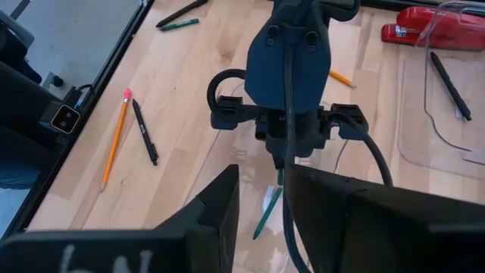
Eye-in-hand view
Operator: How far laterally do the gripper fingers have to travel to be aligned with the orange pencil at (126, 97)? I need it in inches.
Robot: 9.3 inches to the left
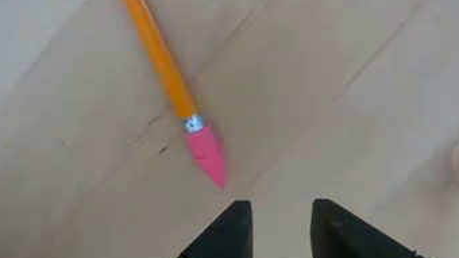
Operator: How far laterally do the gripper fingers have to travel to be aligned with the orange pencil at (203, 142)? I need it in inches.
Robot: 0.9 inches to the left
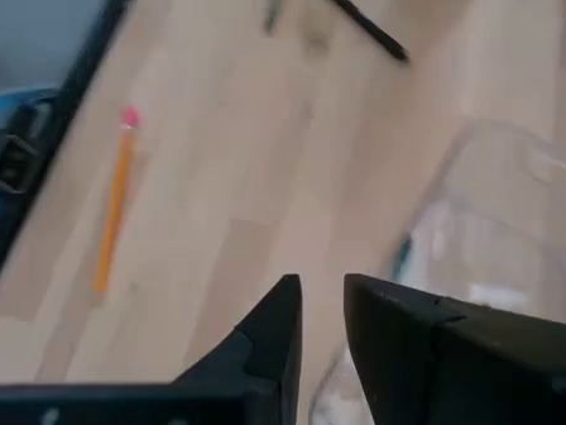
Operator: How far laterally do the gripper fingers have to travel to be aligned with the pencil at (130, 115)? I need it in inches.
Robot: 6.9 inches to the left
